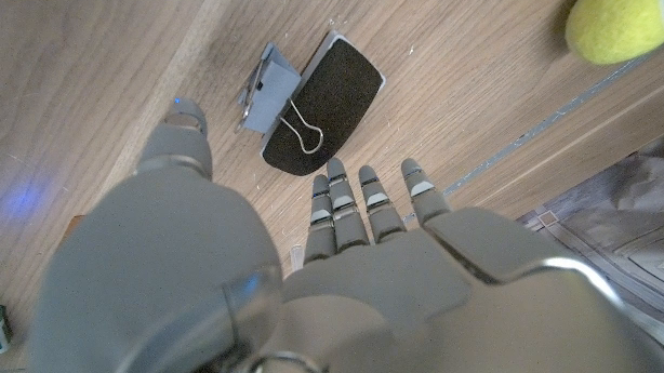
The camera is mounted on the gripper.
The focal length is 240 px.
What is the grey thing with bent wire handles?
It is a binder clip.
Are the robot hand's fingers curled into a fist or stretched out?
The fingers are stretched out rather than curled into a fist.
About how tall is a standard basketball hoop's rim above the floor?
About 3 metres (10 feet).
Say the depth of the black eraser at pixel (324, 104). I need it in centimetres. Leave out the unit.
18.5
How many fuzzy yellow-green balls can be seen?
There is one fuzzy yellow-green ball.
